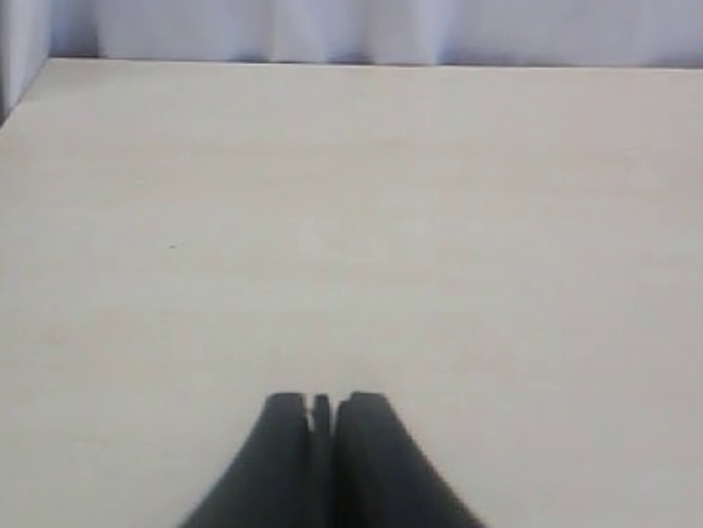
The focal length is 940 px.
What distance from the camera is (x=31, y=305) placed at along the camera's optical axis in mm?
456

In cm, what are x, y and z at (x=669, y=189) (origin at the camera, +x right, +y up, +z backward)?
(17.8, 4.2, -53.4)

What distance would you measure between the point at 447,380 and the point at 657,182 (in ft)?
0.698

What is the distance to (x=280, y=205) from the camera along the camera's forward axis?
0.528m

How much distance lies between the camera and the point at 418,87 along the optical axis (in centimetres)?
65.4

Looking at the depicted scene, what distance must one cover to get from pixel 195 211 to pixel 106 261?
0.062 meters

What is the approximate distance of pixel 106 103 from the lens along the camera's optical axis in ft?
2.085

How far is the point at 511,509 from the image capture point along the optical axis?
346 millimetres

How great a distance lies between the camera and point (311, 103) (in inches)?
24.99

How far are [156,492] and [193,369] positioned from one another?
71 mm

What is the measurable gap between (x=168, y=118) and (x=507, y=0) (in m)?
0.247

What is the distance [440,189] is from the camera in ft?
1.770

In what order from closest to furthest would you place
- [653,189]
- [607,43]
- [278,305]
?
1. [278,305]
2. [653,189]
3. [607,43]

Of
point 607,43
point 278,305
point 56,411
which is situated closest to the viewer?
point 56,411

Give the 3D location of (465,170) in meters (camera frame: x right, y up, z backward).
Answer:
(0.067, 0.055, -0.557)

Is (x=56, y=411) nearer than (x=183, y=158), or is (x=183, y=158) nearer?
(x=56, y=411)

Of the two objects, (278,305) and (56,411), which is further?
(278,305)

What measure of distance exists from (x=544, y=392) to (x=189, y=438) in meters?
0.147

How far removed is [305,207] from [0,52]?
0.269 meters

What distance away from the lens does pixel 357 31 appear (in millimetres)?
676

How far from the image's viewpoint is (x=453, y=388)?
0.400 metres

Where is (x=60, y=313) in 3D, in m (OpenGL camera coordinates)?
(-0.139, -0.023, -0.451)
